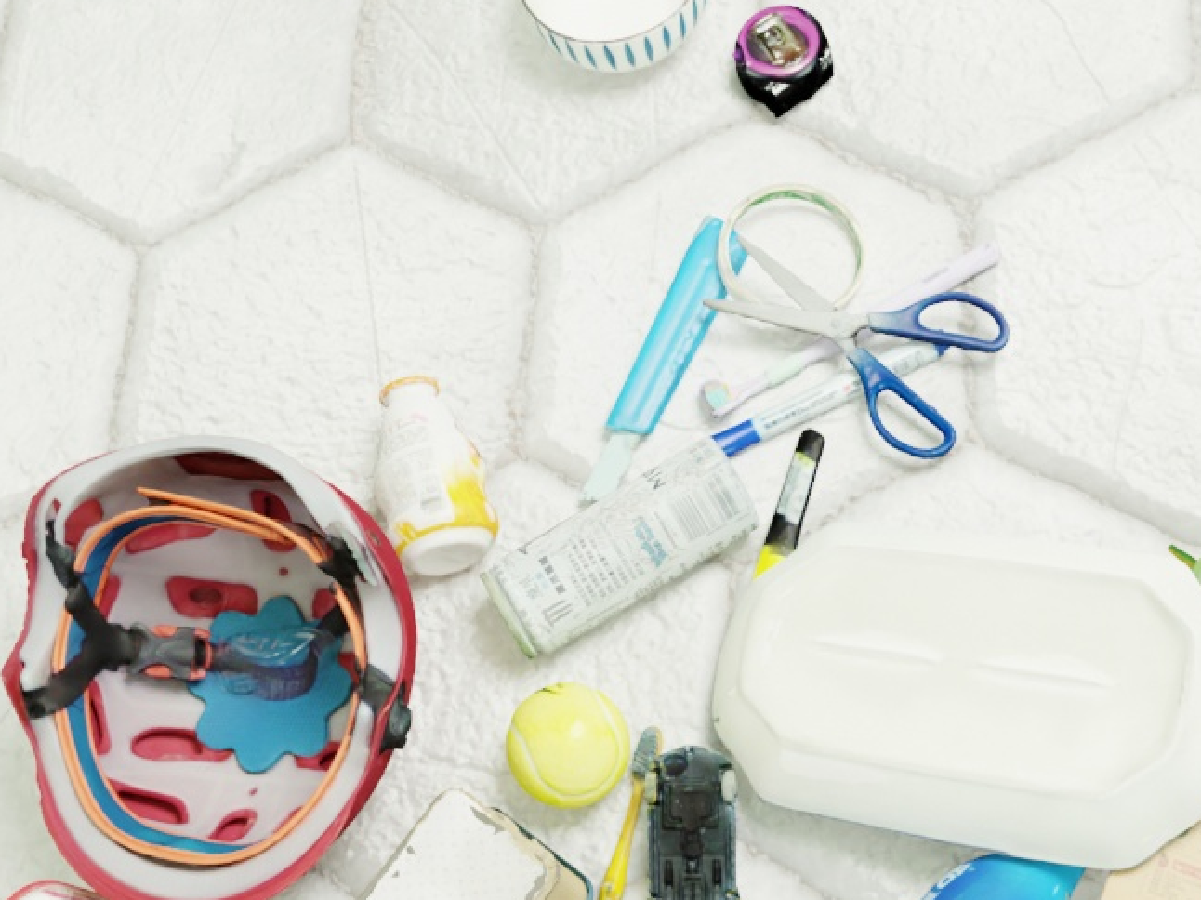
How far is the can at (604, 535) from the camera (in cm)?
92.0
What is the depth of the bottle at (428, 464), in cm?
95.2
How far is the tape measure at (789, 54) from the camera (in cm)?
101.5
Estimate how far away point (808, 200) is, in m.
0.967
